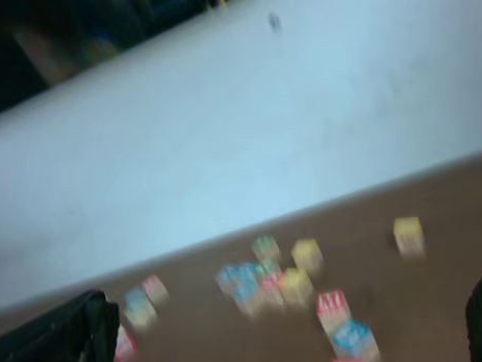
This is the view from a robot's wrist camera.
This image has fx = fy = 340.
In a NumPy image array indexed as img[row, col] with row 0 at the top, is the row index of the cube at 307,256 larger than that of the block at 333,312?
[a] no [b] yes
-> a
With image rows numbered from the top starting at zero, is the row number of the block at 333,312 larger than that of the cube at 307,256?
[a] yes [b] no
-> a
